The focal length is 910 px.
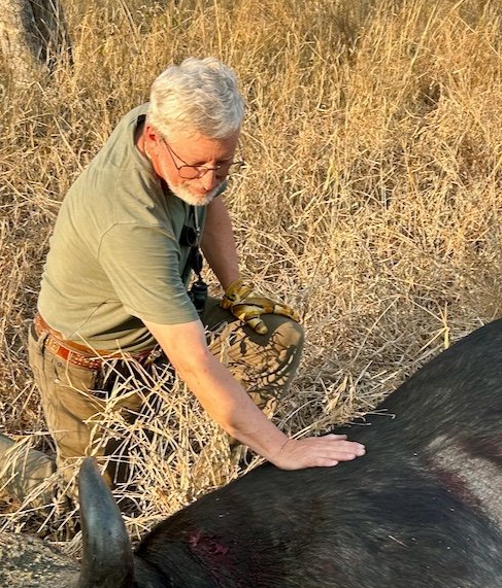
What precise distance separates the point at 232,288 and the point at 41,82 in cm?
281

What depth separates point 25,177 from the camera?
15.8ft

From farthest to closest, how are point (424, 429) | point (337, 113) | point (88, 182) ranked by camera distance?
point (337, 113) > point (88, 182) > point (424, 429)

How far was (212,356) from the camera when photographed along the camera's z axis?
8.49ft

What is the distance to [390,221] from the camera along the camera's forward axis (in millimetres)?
4331

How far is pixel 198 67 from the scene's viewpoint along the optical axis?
2665mm

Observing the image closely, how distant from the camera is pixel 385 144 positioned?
15.8 feet

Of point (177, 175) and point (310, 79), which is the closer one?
point (177, 175)

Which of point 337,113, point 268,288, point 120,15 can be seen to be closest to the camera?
point 268,288

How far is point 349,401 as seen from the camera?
129 inches

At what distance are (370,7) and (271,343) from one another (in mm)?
4166

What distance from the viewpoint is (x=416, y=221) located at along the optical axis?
4.33 metres

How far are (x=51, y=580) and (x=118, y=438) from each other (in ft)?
4.38

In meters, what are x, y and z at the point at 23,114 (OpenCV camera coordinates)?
(-1.28, -1.02, 5.20)

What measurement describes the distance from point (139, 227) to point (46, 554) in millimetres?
1023

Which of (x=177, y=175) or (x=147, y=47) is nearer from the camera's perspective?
(x=177, y=175)

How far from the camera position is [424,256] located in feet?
13.4

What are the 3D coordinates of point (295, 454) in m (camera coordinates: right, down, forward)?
(0.12, 0.42, 2.42)

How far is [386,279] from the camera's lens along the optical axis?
3.96m

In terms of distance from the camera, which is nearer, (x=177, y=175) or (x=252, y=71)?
(x=177, y=175)

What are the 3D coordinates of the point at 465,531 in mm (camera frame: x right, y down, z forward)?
(511, 564, 2148)

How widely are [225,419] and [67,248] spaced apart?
3.19ft

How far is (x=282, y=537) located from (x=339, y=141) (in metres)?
2.94
